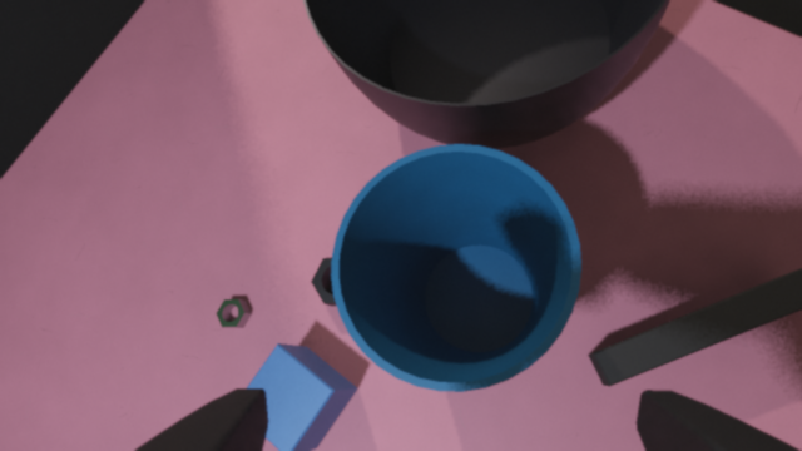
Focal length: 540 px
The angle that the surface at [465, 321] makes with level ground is 0°.
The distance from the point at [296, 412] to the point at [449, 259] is 11 centimetres.
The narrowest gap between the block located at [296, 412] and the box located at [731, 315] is 12 centimetres.
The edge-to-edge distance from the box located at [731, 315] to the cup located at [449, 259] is 3 centimetres.
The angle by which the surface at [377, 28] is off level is 67°.
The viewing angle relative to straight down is 20°.
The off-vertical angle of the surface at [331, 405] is 1°.
